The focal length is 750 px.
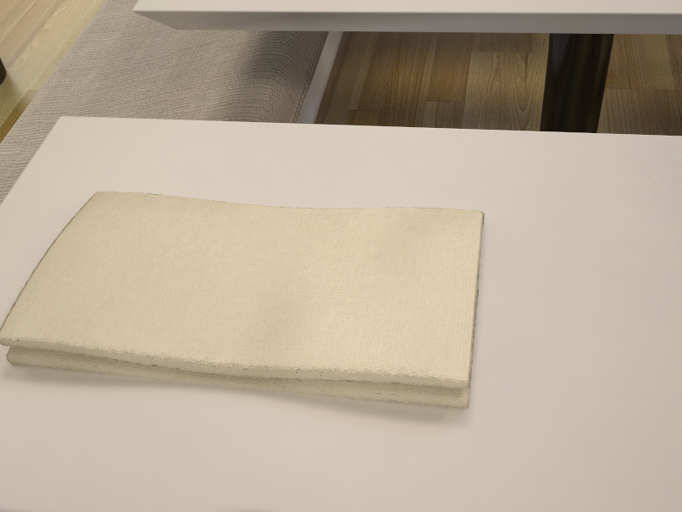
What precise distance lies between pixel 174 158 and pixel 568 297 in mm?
306

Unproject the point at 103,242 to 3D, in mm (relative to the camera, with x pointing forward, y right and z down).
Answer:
(486, -152, -8)

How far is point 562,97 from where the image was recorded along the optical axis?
4.09 ft

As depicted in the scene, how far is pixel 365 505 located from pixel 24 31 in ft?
7.34

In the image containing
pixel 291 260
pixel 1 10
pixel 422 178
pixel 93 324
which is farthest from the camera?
pixel 1 10

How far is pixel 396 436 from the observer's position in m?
0.40

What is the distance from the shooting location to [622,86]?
1765 mm

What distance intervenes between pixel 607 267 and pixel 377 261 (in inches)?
5.5

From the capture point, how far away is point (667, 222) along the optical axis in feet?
1.55

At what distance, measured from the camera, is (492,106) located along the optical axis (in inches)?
69.7

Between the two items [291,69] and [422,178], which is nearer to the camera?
[422,178]

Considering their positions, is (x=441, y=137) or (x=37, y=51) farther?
(x=37, y=51)

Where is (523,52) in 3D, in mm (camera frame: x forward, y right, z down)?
(1901, 465, -521)

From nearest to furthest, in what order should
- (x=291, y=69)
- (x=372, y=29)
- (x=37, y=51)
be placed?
(x=372, y=29) → (x=291, y=69) → (x=37, y=51)

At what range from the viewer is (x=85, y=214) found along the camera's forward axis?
513mm

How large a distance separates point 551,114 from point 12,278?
1009mm

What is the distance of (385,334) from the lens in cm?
41

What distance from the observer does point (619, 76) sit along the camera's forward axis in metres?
1.79

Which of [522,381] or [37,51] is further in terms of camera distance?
[37,51]

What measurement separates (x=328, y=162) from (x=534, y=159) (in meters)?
0.15

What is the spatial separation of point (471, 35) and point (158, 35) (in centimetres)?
99

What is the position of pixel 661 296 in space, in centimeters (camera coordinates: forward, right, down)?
(43, 19, 2)

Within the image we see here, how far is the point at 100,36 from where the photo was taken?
132cm
